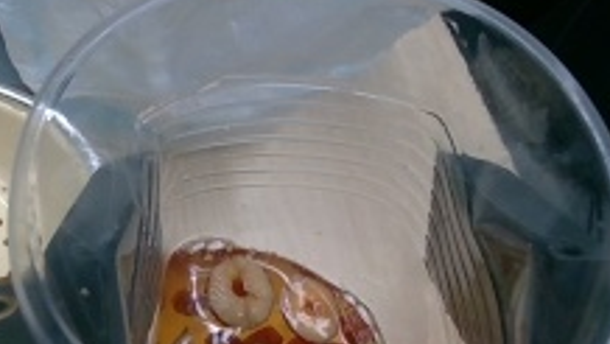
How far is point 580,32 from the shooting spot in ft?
5.437

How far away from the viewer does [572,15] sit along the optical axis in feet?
5.398

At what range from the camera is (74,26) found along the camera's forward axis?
0.250m

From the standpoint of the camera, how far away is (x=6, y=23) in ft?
0.852

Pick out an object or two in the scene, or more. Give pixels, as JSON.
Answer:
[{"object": "cup", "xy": [323, 244]}]

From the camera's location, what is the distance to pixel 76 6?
0.242 m

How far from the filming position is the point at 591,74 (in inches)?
65.88

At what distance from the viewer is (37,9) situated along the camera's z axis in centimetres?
24.9

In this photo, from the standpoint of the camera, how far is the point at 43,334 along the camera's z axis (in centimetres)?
6.8
